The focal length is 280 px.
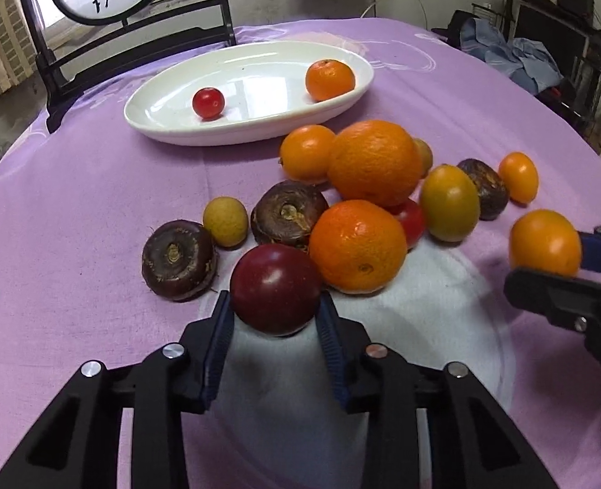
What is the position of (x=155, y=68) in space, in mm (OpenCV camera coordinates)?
(-247, -308, 365)

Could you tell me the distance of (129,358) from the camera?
11.2 cm

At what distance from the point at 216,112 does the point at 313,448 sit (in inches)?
9.90

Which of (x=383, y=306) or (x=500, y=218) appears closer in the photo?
(x=383, y=306)

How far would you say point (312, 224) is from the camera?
0.450 feet

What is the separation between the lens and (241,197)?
17.3cm

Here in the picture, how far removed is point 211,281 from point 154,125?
184mm

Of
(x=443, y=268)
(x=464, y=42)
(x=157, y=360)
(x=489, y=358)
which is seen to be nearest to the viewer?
(x=157, y=360)

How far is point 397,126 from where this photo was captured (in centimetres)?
11.3

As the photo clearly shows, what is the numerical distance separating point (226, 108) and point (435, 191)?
20.6 cm

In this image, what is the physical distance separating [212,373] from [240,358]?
0.043m

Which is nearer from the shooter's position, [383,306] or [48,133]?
[383,306]

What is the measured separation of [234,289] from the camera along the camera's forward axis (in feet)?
0.351

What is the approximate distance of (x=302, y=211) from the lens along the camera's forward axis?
5.48 inches

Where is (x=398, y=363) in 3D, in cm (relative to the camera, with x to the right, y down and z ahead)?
(3.0, 3.5, 7.4)

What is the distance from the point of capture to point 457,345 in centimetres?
11.4

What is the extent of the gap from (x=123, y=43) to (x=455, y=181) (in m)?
1.173

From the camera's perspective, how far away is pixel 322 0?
0.783 meters

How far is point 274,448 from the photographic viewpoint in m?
0.092

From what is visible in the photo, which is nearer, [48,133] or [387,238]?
[387,238]

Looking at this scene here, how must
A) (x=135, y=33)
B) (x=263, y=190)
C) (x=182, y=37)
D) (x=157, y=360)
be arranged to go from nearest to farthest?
1. (x=157, y=360)
2. (x=263, y=190)
3. (x=182, y=37)
4. (x=135, y=33)

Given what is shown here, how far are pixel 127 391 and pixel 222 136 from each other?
16.2cm

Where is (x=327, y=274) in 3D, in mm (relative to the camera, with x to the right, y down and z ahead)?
(12, 13, 116)
